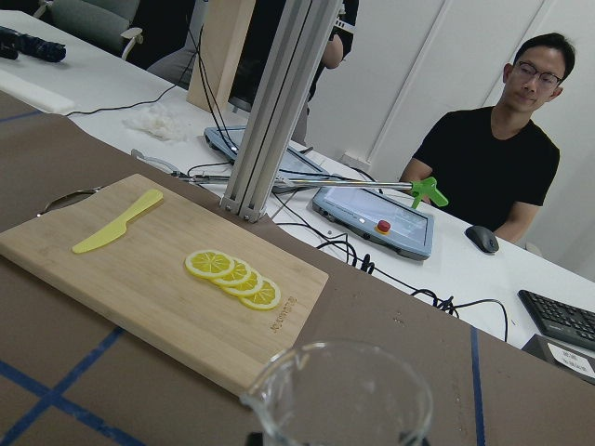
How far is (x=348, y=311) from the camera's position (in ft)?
1.916

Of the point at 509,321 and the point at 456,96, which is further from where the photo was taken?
the point at 456,96

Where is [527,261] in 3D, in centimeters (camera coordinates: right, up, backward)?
(64.9, -11.4, -121.8)

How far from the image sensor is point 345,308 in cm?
58.7

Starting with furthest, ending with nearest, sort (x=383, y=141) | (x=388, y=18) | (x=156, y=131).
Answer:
1. (x=383, y=141)
2. (x=388, y=18)
3. (x=156, y=131)

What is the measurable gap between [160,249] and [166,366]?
0.158 m

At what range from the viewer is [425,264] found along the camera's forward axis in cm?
99.0

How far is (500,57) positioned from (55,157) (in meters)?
2.191

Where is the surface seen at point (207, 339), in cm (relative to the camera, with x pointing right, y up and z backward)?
(-9.3, -12.1, -44.0)

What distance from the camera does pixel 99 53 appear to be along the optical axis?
1401 millimetres

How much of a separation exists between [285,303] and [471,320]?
50.5 cm

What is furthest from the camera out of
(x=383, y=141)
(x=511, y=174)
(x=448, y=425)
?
(x=383, y=141)

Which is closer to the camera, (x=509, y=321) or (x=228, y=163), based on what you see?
(x=509, y=321)

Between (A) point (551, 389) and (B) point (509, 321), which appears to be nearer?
(A) point (551, 389)

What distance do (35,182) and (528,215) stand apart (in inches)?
59.44

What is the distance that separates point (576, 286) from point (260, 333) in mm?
1090

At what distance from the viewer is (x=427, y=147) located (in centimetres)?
162.5

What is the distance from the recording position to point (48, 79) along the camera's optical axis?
110.7 cm

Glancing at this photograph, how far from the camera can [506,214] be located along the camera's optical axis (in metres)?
1.570

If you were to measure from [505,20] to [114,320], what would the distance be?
7.625ft

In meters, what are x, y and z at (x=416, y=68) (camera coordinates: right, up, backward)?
(0.625, 0.816, -2.287)

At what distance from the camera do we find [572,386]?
24.55 inches

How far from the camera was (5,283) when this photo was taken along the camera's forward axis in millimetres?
430
